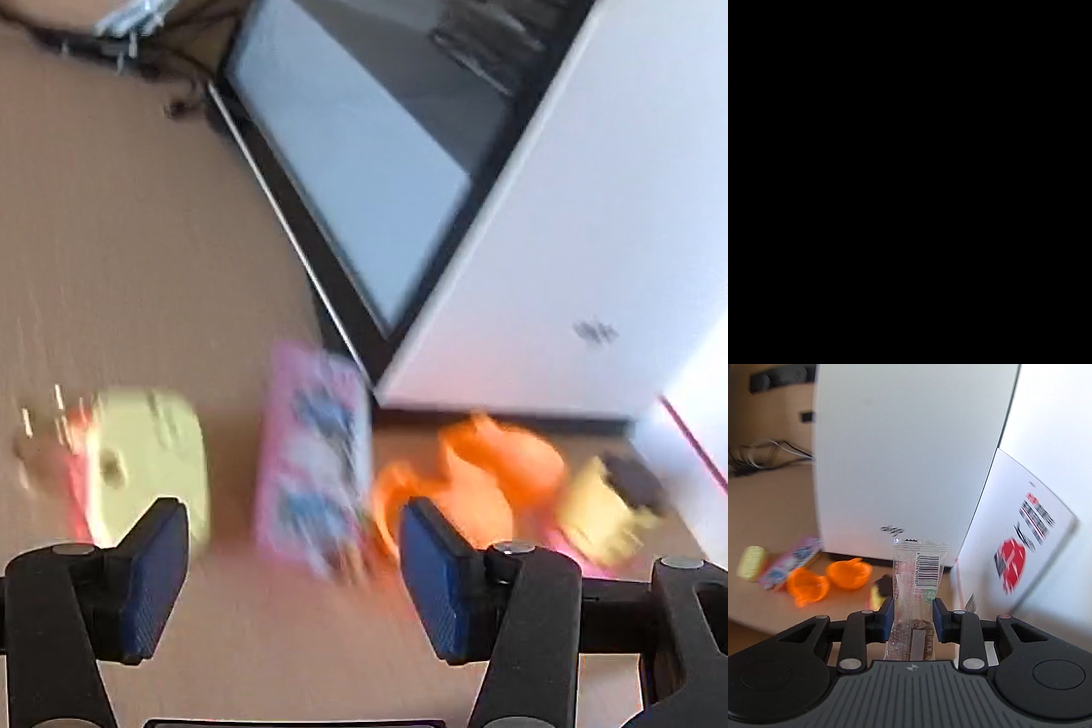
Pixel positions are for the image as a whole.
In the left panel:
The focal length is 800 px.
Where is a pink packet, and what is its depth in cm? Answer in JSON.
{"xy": [316, 462], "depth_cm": 29.7}
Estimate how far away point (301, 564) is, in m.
0.28
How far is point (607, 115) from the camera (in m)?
0.30
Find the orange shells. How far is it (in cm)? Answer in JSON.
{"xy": [470, 473], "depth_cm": 31.6}
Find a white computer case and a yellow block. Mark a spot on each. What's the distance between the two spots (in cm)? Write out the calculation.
White computer case: pixel (702, 61), depth ≈ 28.8 cm
Yellow block: pixel (151, 462), depth ≈ 26.4 cm
Difference in the image plane ≈ 27.3 cm
Depth difference = 28.8 − 26.4 = 2.4 cm
Straight-line distance = √(difference in the image plane² + depth difference²) = √(27.3² + 2.4²) = 27.4 cm
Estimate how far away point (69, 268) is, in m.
0.37
